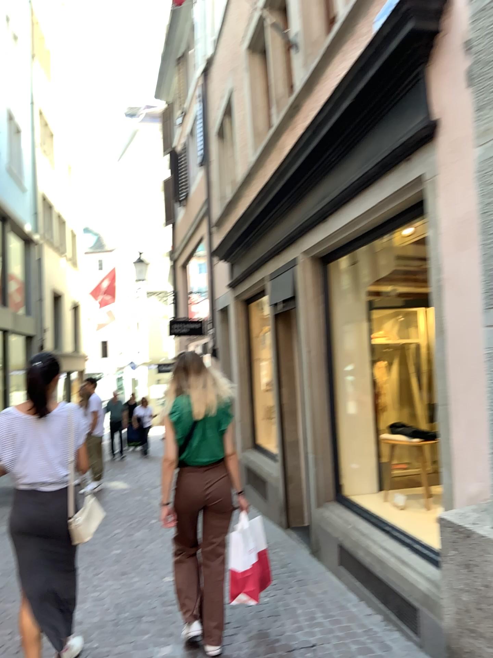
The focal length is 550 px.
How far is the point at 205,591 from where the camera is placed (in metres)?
3.04

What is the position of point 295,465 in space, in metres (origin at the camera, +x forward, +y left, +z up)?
(4.85, -0.42, -1.22)

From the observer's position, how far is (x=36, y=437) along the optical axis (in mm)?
2746

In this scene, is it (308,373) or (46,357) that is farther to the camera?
(308,373)

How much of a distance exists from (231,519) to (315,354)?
1.78 meters

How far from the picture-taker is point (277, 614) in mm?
3432

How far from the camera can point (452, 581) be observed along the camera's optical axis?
2.26 m

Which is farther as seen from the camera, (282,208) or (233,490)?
(282,208)

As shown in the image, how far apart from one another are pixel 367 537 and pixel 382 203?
2140 millimetres

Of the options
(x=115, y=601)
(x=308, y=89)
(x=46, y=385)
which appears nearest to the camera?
(x=46, y=385)

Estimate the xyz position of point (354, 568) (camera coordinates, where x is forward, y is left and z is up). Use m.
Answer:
(3.80, -0.74, -1.66)

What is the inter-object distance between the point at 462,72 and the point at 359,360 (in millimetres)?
2572

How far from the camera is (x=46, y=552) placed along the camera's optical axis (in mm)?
2822

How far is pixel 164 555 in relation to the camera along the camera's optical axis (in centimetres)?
475

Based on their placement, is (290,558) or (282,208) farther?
(282,208)

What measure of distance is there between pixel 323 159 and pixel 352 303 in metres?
1.25

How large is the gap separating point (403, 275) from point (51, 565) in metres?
3.49

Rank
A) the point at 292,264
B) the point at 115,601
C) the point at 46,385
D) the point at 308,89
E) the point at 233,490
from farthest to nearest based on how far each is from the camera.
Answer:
the point at 292,264 → the point at 308,89 → the point at 115,601 → the point at 233,490 → the point at 46,385

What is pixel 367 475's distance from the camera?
4.52 metres

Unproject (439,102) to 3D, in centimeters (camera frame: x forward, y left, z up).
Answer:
(256, -89, 104)

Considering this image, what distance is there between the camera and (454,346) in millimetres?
2480

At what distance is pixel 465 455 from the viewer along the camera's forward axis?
2385 mm

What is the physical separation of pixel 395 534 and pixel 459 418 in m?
1.41
